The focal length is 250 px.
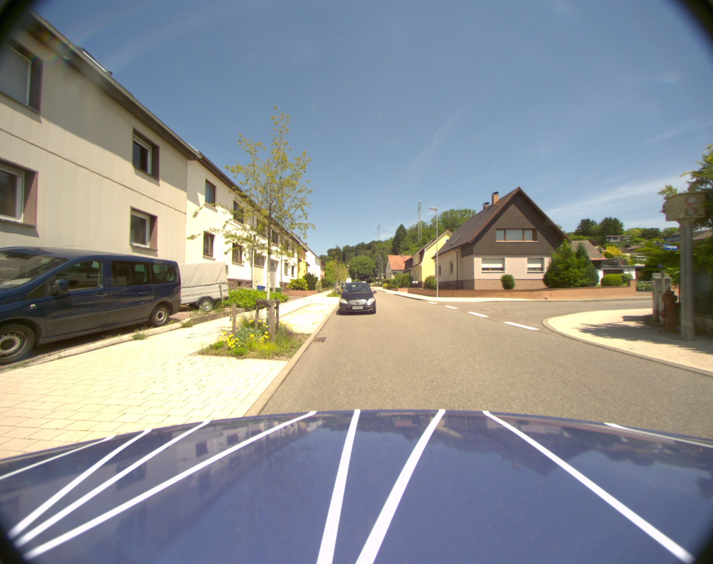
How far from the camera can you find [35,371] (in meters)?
4.12

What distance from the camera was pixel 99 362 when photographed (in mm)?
4725

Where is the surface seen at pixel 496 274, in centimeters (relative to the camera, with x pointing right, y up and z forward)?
(1302, 101, 2361)

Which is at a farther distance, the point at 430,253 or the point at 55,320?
the point at 430,253

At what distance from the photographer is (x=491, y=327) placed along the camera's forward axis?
891 cm

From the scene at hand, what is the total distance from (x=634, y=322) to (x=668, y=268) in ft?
11.0

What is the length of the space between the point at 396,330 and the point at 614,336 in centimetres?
591

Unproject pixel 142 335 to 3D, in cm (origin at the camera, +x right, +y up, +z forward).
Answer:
(-549, -130, 639)

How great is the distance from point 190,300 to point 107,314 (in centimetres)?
453

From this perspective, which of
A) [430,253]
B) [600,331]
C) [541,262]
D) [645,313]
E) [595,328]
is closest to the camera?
[600,331]

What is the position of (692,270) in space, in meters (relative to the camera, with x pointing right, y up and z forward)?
(7.21, 0.31, 5.39)

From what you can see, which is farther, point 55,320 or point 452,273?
point 452,273

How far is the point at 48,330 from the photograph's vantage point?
4.36 metres

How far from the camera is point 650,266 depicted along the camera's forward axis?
253 inches

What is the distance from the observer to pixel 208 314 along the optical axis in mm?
9033

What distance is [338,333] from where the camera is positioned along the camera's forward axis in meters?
8.23

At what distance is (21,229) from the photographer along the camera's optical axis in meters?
6.03

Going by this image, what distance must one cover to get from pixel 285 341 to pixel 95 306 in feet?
12.7

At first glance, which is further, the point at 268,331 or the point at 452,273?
the point at 452,273

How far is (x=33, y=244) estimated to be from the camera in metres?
6.08

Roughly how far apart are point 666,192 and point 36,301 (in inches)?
507

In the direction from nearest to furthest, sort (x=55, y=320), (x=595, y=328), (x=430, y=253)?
(x=55, y=320)
(x=595, y=328)
(x=430, y=253)

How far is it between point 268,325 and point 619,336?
928 centimetres
